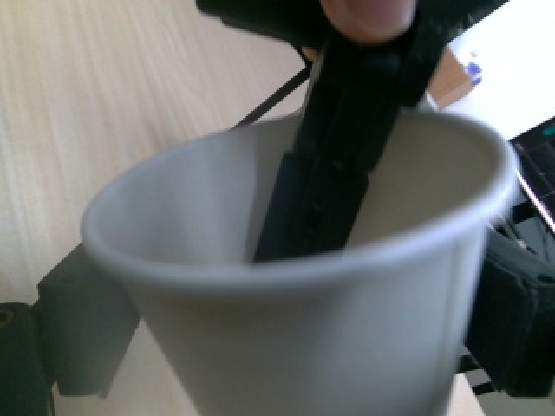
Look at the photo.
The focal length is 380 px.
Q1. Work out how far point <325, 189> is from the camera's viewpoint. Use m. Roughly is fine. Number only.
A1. 0.08

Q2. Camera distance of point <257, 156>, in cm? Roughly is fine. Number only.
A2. 10

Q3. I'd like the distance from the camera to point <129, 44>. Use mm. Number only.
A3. 286

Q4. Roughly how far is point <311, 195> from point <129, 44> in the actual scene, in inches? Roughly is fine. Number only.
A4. 11

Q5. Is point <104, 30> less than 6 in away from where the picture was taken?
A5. no

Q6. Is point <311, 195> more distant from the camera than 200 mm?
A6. no

